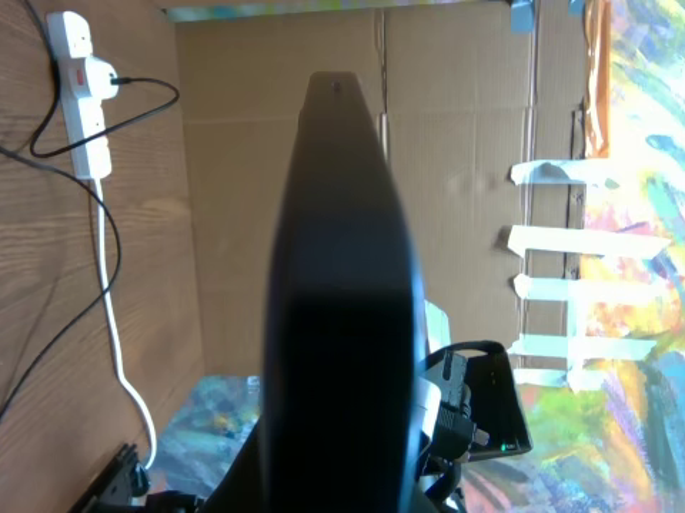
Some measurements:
| extra depth of the point at (x=418, y=173) over the point at (x=13, y=465) (mm) | 569 |
| extra depth of the point at (x=256, y=281) over the point at (x=64, y=488) (mm) | 531 |
| measured depth of the point at (x=638, y=53) (mm) | 983 |
| the point at (x=527, y=288) distance to camera (mm) | 1074 |
| sensor-to-point at (x=678, y=312) distance (mm) | 1085 |
| Euclidean distance the point at (x=64, y=488) to the point at (x=678, y=312) (mm) | 1228 |
| the point at (x=256, y=281) → the point at (x=13, y=465) length (mm) | 654 |
